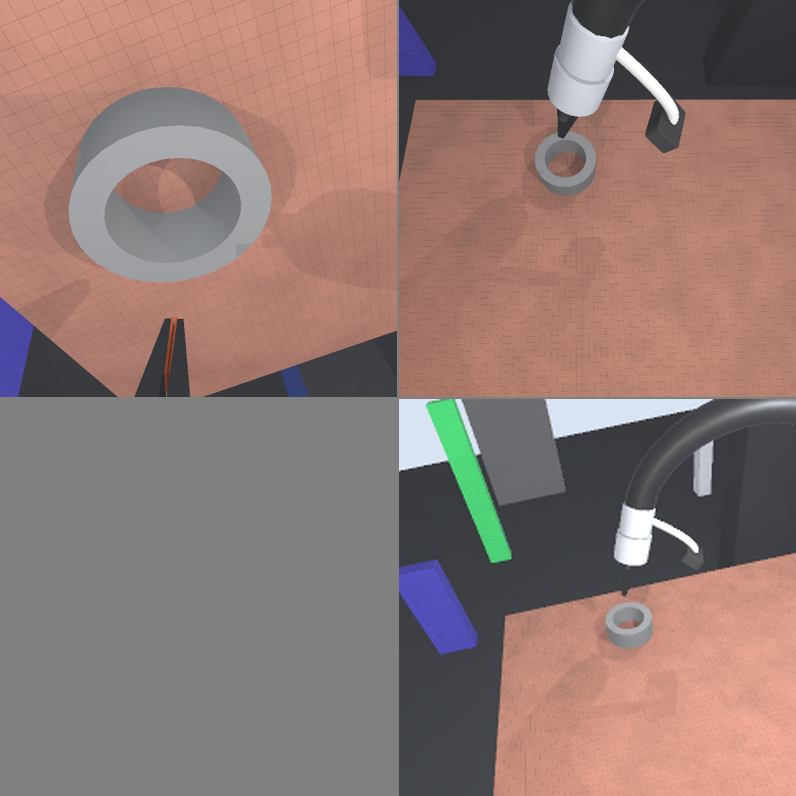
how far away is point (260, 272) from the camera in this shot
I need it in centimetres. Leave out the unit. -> 32.8
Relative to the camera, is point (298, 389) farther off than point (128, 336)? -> yes
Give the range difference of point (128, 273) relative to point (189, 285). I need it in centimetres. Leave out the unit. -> -9.3
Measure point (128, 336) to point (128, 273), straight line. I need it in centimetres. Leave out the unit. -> 15.0
